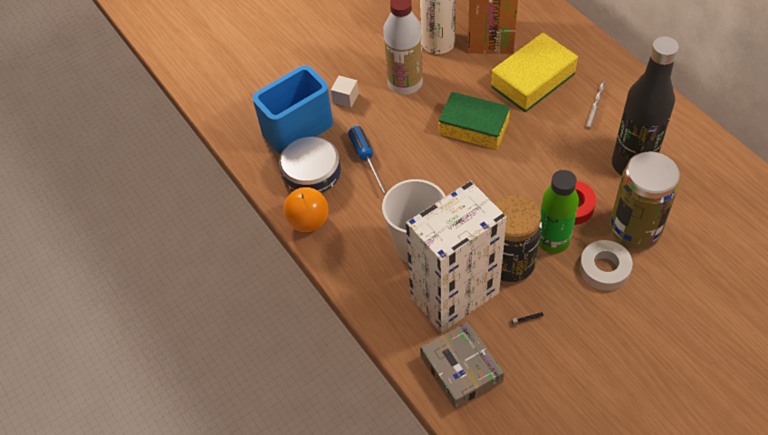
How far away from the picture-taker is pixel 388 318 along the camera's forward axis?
1.17 meters

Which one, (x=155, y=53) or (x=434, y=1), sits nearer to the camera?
(x=434, y=1)

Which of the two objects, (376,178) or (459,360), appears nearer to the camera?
(459,360)

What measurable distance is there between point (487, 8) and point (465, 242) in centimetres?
47.1

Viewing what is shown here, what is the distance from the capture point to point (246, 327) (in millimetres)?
2014

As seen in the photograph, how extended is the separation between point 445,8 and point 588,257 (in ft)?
1.42

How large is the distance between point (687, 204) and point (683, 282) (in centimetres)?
12.5

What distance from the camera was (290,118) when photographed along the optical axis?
4.204ft

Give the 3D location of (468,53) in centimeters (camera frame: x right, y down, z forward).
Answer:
(13.2, -25.6, 142.3)

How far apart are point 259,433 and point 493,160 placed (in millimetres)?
878

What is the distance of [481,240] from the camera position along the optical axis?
1039mm

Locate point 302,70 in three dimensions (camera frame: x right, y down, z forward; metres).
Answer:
(-0.117, -0.213, 1.317)

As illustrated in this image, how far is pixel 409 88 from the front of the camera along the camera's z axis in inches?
54.11

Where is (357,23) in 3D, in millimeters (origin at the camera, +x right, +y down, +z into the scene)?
(-43, -314, 1476)

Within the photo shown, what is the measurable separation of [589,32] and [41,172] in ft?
4.83

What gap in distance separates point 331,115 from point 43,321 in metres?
1.06

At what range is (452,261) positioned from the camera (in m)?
1.03

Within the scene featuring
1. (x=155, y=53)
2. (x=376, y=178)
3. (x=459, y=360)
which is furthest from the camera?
(x=155, y=53)

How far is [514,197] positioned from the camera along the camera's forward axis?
44.51 inches

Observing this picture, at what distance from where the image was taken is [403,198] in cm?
119.3

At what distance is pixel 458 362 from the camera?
43.46 inches

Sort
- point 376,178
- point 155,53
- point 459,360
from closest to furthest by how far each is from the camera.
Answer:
point 459,360, point 376,178, point 155,53

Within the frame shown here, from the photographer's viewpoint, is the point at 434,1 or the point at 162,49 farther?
the point at 162,49
